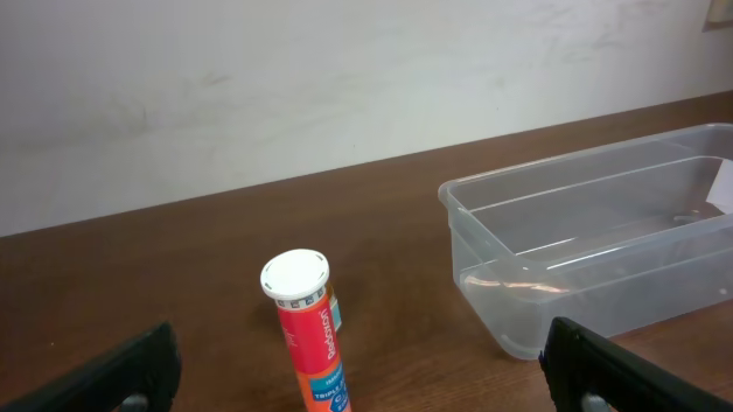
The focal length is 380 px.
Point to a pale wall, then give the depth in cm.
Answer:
(340, 65), 57.1 cm

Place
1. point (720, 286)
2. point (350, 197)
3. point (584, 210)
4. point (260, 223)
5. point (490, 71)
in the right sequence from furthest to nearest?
point (490, 71)
point (350, 197)
point (260, 223)
point (584, 210)
point (720, 286)

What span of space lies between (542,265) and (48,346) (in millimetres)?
434

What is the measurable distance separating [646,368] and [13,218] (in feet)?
2.46

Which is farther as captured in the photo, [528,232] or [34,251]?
[34,251]

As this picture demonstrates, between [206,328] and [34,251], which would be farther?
[34,251]

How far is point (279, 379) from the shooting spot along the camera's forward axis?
0.29 metres

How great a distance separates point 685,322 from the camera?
29.9 cm

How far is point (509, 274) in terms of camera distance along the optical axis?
0.24 meters

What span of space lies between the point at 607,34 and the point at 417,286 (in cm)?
60.8

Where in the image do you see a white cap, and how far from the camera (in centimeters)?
(295,274), 18.2 centimeters

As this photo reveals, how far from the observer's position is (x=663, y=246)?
0.25 meters

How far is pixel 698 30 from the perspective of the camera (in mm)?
703

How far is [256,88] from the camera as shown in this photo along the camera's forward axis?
0.56m

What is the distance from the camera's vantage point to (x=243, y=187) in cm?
61.7

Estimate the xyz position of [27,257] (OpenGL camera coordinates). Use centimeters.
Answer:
(-45.4, -6.9, -50.0)

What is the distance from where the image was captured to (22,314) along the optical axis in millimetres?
396

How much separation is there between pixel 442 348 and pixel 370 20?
18.27 inches

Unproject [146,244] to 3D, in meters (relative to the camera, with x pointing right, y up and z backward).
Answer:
(-0.289, -0.050, -0.493)
